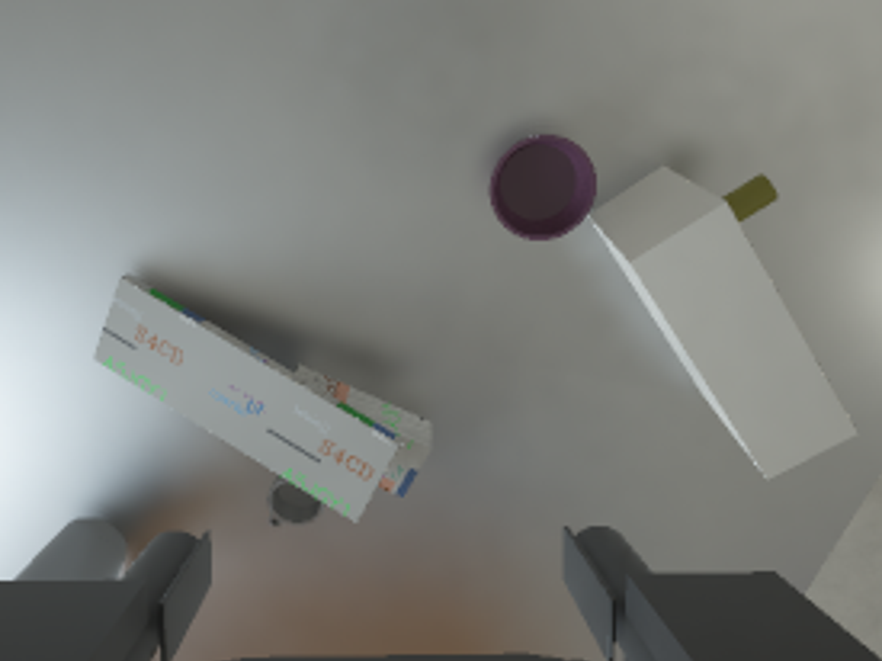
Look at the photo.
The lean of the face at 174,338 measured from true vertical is 74 degrees.
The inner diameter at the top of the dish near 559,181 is 6 cm.
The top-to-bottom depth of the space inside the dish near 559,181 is 2 cm.
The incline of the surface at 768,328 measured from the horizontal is 0 degrees.
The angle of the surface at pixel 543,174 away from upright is 90 degrees.
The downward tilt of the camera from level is 67 degrees.
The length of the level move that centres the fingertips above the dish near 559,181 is 8 cm.
